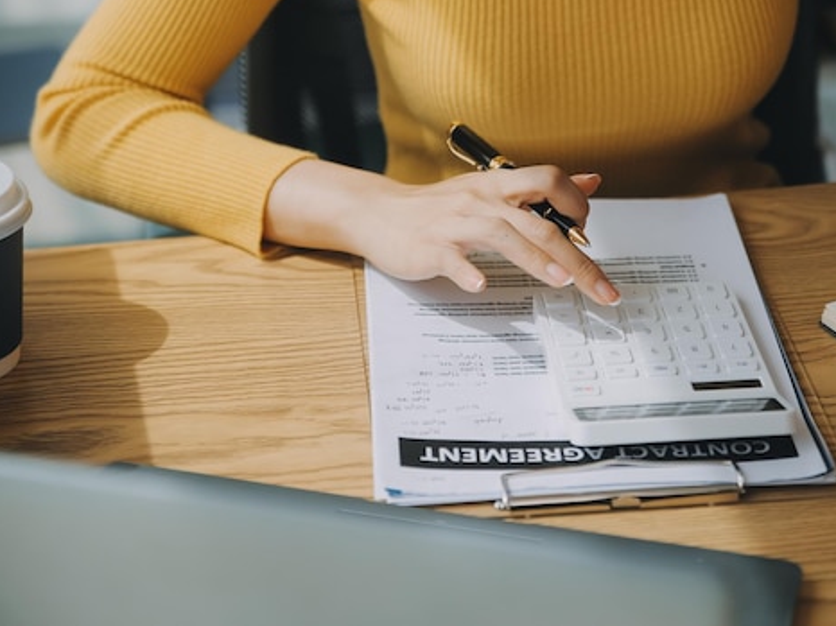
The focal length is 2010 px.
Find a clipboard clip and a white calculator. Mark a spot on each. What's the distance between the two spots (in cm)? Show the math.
Clipboard clip: at (619, 495), depth ≈ 94.2 cm
White calculator: at (657, 366), depth ≈ 99.7 cm
Difference in the image plane ≈ 6.1 cm
Depth difference = 99.7 - 94.2 = 5.5 cm
Distance = sqrt(difference in the image plane^2 + depth difference^2) = sqrt(6.1^2 + 5.5^2) = 8.2 cm
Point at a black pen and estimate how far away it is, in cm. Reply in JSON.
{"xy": [497, 160], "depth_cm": 113.4}
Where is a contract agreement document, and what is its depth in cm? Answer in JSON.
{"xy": [508, 393], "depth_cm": 99.8}
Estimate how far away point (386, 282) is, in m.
1.083
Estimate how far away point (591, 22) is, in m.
1.235
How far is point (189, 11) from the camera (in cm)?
117.5
